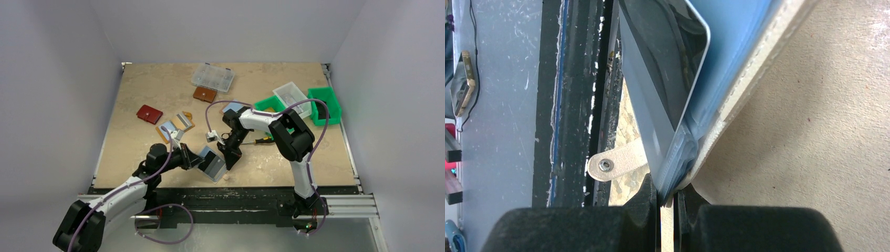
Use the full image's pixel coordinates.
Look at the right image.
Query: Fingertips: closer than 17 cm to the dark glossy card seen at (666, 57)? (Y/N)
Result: Y
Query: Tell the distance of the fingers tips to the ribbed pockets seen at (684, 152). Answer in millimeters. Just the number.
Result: 66
